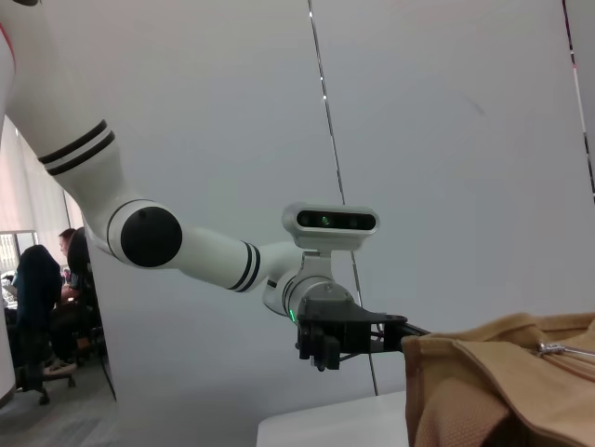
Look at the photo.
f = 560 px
The spot at column 258, row 110 is at a depth of 86.7 centimeters.
The z-distance from the camera to the spot at column 84, row 346 is 477.4 centimeters.
As the crow flies, the spot at column 51, row 379 to the spot at column 402, row 283 is 432.3 centimeters.
Between the spot at column 163, row 343 and the spot at column 51, row 379, the one that lies farther from the camera is the spot at column 51, row 379.
Along the camera's viewing axis, the spot at column 527, row 270 is 92.6 centimeters out.
The Euclidean distance from the spot at column 163, row 343 to the spot at column 84, row 346 measures 431.4 centimeters.
